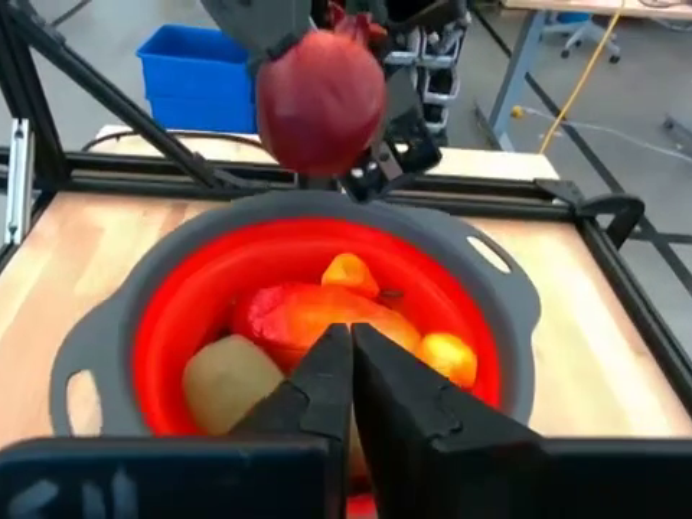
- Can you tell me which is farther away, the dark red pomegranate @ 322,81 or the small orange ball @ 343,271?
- The small orange ball.
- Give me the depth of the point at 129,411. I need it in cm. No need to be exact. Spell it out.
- Eighteen centimetres.
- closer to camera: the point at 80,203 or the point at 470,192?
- The point at 80,203.
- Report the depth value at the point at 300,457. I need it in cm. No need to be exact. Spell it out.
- Three centimetres.
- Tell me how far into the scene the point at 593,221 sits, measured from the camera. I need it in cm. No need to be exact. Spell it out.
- Sixty-six centimetres.
